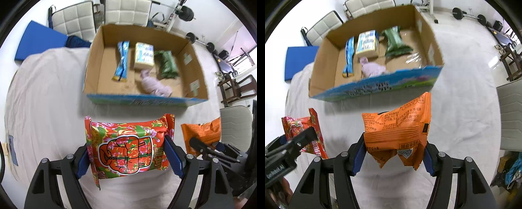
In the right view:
* **the orange packet at <398, 128> distance to camera (inches):** 3.3
* **the surface at <400, 122> distance from lens (inches):** 3.5
* **range delta the surface at <389, 66> minus the surface at <401, 110> (inches):** 7.0
* **the surface at <359, 189> minus the surface at <413, 104> depth (inches):** 5.8
